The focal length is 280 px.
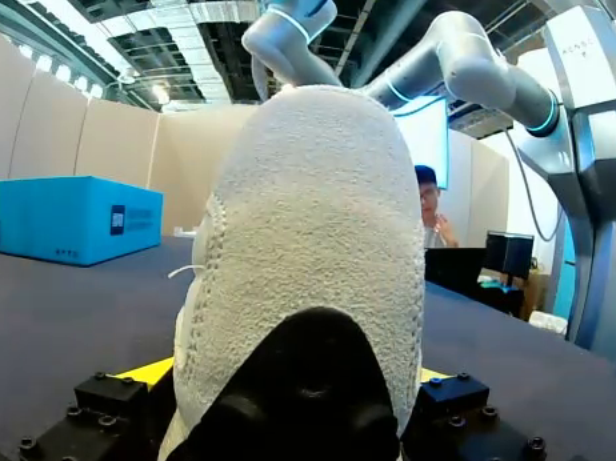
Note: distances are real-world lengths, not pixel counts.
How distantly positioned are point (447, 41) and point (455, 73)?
76 mm

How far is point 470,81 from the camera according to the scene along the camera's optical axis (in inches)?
15.20

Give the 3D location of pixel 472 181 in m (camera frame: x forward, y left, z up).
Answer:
(2.257, -1.517, 0.471)

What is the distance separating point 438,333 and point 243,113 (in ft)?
8.31

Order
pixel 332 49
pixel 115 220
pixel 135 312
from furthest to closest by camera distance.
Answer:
1. pixel 332 49
2. pixel 115 220
3. pixel 135 312

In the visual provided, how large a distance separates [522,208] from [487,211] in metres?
0.50

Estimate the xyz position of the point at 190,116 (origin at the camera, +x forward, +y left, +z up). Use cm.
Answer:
(242.9, 112.2, 114.0)

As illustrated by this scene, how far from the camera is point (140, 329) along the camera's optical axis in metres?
0.18

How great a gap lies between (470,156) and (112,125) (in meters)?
3.31

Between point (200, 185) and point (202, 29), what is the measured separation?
3165 millimetres

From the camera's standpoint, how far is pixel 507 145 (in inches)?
101.74

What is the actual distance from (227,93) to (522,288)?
584.9cm

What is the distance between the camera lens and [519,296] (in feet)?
5.99

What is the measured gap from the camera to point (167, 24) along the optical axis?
3042 mm

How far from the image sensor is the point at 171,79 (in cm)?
490.5

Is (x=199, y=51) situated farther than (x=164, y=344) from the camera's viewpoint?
Yes

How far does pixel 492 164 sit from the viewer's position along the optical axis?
2336mm

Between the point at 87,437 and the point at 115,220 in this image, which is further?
the point at 115,220

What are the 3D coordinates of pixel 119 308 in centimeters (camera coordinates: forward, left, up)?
(21.4, 17.6, -7.1)

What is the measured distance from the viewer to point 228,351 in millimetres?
51

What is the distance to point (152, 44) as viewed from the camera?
3.81m

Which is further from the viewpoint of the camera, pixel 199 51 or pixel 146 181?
pixel 199 51

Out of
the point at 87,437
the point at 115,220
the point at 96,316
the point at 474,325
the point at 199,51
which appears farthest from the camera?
the point at 199,51
